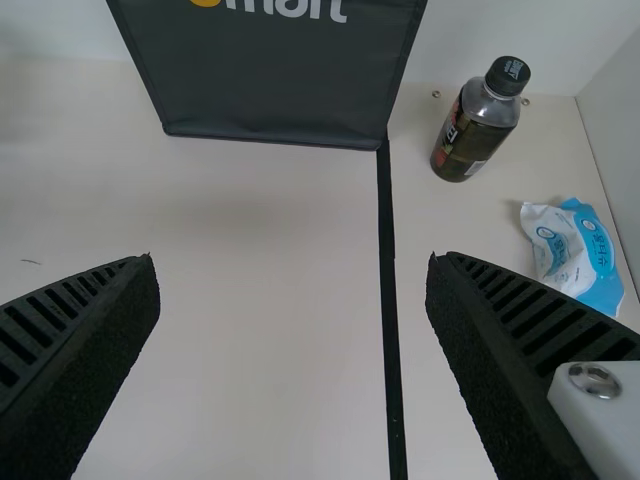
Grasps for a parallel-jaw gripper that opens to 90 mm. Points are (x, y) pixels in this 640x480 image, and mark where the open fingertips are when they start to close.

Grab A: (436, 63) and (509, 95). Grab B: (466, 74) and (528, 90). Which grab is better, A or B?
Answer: B

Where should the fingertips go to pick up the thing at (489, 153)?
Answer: [[458, 83], [535, 111]]

